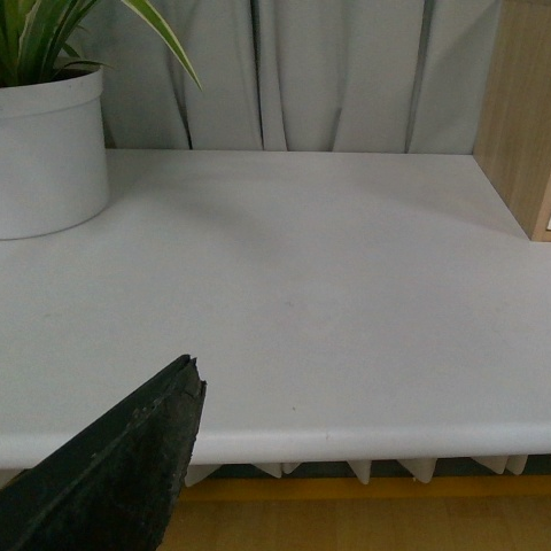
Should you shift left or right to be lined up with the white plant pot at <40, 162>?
left
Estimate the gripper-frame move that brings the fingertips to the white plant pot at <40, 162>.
Left by 10.9 inches / down by 1.6 inches / forward by 12.6 inches.
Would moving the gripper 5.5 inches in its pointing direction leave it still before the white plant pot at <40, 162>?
Yes.
